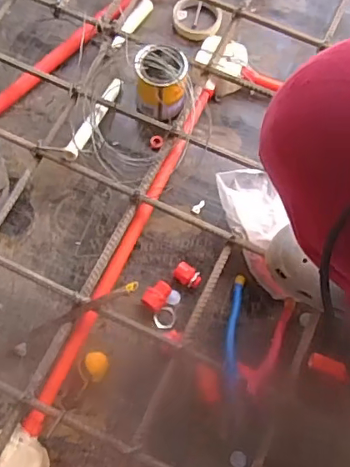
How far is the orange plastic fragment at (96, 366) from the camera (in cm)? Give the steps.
Edge pixels: (96, 350), (96, 382)
True size ≈ 3.3 cm
Size in the image = 382 - 350 = 32 px
Focal length ≈ 510 px
Depth = focal length * true size / size in the image = 510 * 3.3 / 32 = 52.6 cm
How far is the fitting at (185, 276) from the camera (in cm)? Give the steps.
Edge pixels: (175, 267), (199, 284)
True size ≈ 4.5 cm
Size in the image = sqrt((199 - 175)^2 + (284 - 267)^2) = 29 px
Depth = focal length * true size / size in the image = 510 * 4.5 / 29 = 79.1 cm
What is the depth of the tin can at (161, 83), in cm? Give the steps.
Edge pixels: (161, 45), (161, 121)
True size ≈ 12.7 cm
Size in the image = 121 - 45 = 76 px
Depth = focal length * true size / size in the image = 510 * 12.7 / 76 = 85.2 cm
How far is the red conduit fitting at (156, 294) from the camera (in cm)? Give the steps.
Edge pixels: (145, 307), (168, 284)
True size ≈ 4.8 cm
Size in the image = sqrt((168 - 145)^2 + (307 - 284)^2) = 33 px
Depth = focal length * true size / size in the image = 510 * 4.8 / 33 = 74.2 cm
